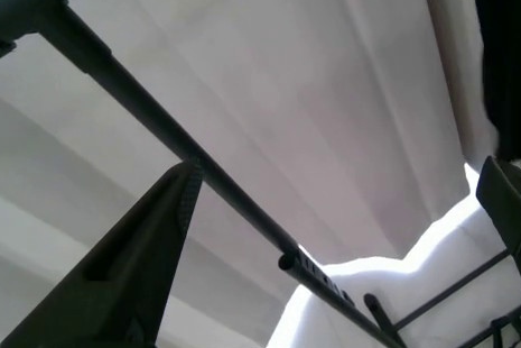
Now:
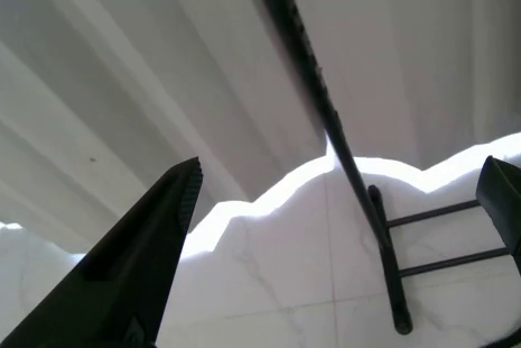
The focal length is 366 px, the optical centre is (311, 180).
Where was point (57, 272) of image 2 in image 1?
out of view
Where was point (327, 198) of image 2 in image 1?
[330, 320]
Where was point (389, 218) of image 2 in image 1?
[394, 322]
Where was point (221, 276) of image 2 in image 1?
out of view
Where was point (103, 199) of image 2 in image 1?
out of view
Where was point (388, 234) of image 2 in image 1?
[398, 338]
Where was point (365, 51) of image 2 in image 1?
[329, 196]
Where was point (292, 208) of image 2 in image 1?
[301, 337]
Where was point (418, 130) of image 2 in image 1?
[390, 235]
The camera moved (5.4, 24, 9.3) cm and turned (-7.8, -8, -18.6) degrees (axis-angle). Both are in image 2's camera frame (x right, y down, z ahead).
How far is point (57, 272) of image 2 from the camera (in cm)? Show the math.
In image 1: out of view, so can't triangulate
Estimated depth: about 124.6 cm
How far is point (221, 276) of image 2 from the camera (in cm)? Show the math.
In image 1: out of view, so can't triangulate
Estimated depth: about 104.1 cm
